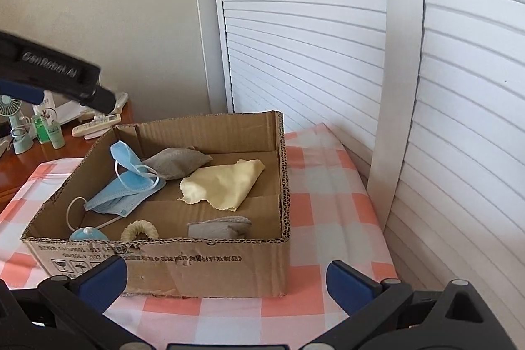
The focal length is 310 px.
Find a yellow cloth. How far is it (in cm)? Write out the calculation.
Pixel: (225, 186)
Edges: (180, 183), (252, 185)
Apparent size = √((252 - 180)² + (185 - 183)²) = 72 px
Actual size ≈ 8.9 cm
Distance from the camera = focal length × actual size / apparent size = 310 × 8.9 / 72 = 38.3 cm
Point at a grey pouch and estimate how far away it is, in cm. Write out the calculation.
Pixel: (232, 227)
Edges: (188, 227), (250, 227)
Apparent size = 250 - 188 = 62 px
Actual size ≈ 6.2 cm
Distance from the camera = focal length × actual size / apparent size = 310 × 6.2 / 62 = 31.0 cm
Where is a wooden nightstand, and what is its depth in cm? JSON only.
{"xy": [1, 182], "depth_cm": 63.3}
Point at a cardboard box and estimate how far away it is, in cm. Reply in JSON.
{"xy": [174, 264], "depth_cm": 24.4}
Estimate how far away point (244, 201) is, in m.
0.353
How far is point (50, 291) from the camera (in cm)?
7.6
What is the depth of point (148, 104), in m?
1.034
